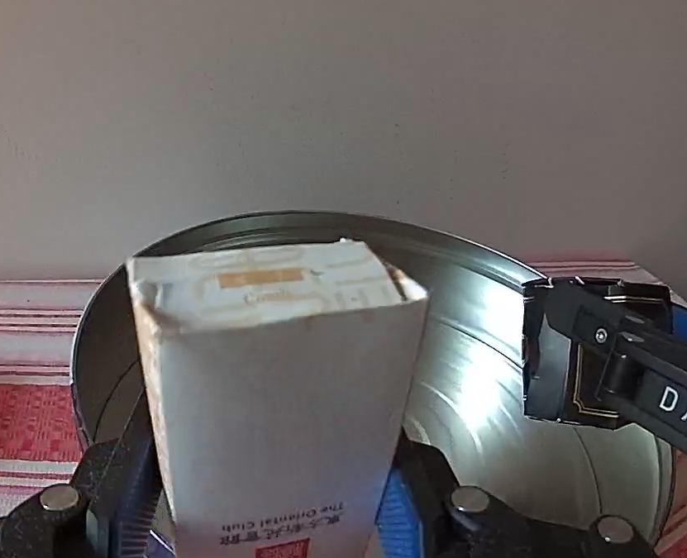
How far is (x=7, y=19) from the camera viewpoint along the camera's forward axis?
226 millimetres

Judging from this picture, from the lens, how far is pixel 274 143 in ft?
1.077

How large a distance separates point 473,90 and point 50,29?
295mm

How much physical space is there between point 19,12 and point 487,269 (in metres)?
0.320

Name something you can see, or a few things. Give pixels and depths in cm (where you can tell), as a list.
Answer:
- white carton (276, 429): 7.7 cm
- round tin (475, 452)

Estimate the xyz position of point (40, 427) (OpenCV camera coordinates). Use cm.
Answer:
(-13.4, 6.9, 19.3)

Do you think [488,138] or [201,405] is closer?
[201,405]

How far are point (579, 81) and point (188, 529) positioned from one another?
0.440 m

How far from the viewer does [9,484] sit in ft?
0.533

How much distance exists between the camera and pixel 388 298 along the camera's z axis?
7.7cm

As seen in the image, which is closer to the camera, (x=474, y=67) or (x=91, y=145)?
(x=91, y=145)

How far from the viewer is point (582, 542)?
0.072 m

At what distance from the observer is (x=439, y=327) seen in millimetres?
303

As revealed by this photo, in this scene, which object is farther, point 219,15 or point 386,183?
point 386,183

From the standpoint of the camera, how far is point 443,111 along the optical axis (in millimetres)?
358

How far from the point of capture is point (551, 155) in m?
0.414

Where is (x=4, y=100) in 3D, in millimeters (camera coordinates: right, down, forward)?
(-206, -112, 250)

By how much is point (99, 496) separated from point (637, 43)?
52.1cm
